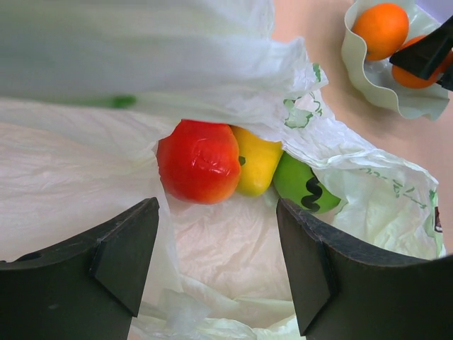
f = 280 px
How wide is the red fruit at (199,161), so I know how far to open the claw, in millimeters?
About 69mm, judging by the image.

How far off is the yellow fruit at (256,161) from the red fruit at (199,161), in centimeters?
Straight line: 6.4cm.

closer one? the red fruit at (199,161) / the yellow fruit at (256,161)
Pretty sure it's the red fruit.

